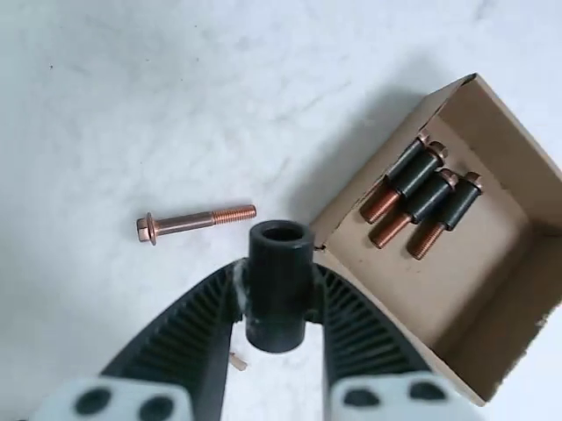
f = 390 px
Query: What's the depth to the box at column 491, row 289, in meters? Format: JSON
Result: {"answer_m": 0.318}
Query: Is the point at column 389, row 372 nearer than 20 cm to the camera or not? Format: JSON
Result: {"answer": true}
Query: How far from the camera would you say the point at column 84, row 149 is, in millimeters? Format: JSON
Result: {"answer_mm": 242}
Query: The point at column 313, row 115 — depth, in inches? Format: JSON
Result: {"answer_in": 10.9}
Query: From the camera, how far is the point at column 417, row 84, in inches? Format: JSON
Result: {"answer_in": 11.7}
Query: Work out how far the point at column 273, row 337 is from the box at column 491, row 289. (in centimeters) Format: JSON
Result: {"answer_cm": 25.6}
